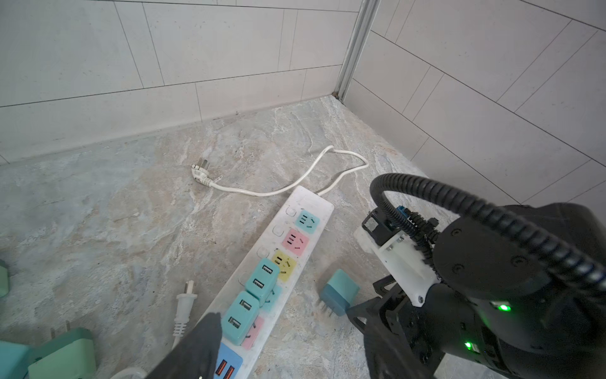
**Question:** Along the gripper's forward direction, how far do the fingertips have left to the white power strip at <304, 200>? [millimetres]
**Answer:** 266 mm

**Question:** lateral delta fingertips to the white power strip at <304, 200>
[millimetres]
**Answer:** Right 16 mm

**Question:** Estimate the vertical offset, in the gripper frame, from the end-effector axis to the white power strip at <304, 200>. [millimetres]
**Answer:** Down 83 mm

